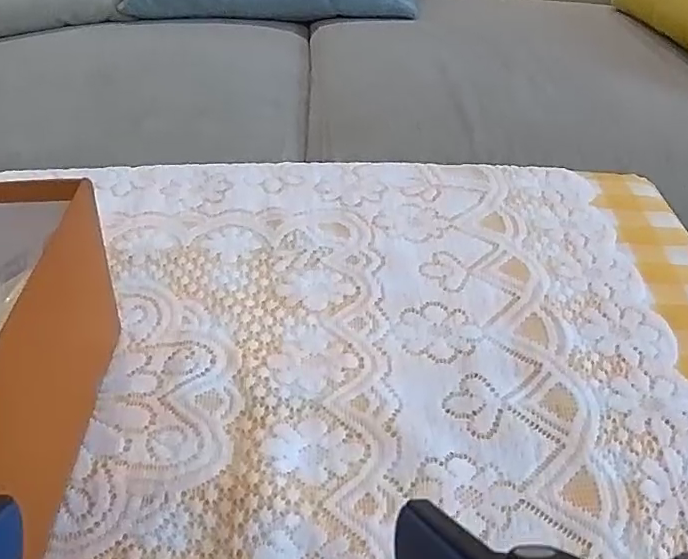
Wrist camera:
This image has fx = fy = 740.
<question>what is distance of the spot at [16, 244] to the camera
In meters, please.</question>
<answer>0.454 meters</answer>
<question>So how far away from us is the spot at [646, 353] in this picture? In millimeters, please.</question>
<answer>488 millimeters</answer>
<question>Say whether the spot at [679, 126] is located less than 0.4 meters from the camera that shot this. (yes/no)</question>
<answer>no</answer>
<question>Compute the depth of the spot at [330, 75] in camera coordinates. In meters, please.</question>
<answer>0.894 meters</answer>
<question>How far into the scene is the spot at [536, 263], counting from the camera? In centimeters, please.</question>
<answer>57.1 centimeters</answer>
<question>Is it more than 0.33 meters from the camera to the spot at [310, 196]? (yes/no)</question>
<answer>yes</answer>
